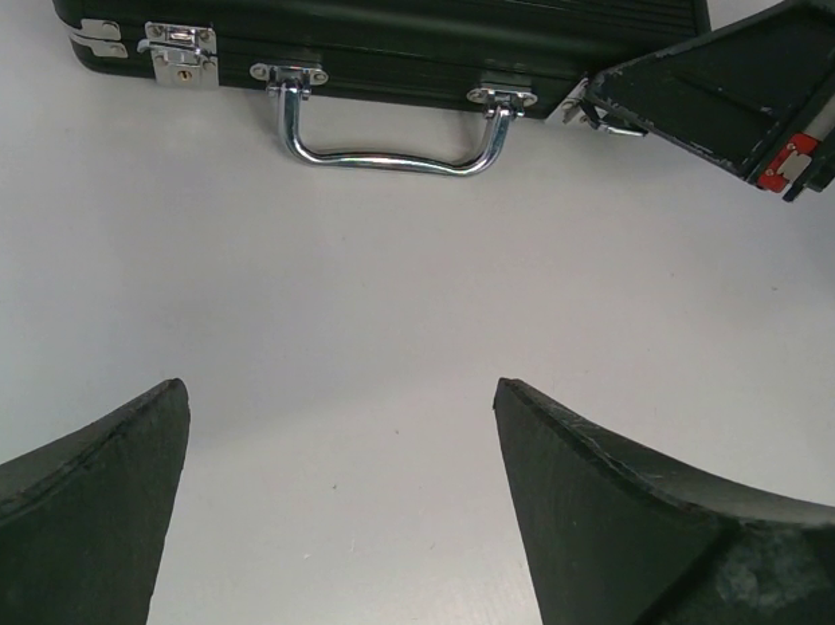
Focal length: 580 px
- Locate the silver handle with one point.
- (388,161)
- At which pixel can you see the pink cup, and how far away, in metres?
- not found
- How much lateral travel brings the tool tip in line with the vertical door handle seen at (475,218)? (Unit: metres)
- no vertical door handle in this image
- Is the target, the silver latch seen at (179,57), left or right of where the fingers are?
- left
